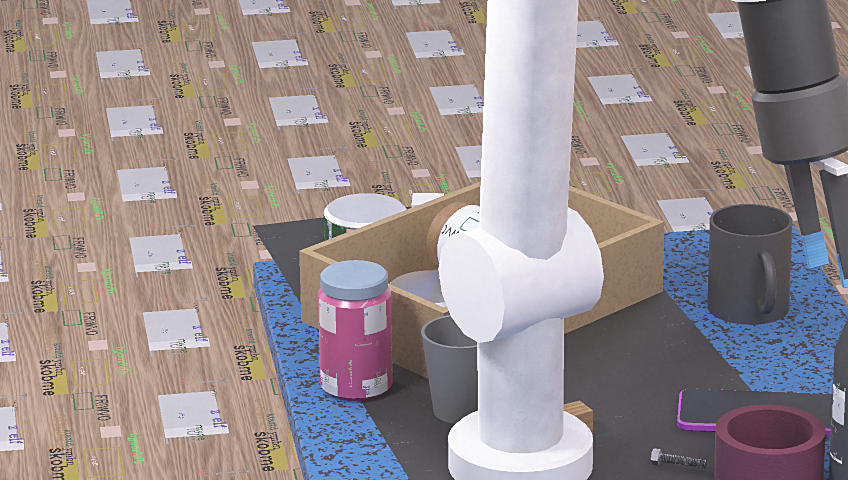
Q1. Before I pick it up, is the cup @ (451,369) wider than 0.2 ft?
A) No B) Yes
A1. A

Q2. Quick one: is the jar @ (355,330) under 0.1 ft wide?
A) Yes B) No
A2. B

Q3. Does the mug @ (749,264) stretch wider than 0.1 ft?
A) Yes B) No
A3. A

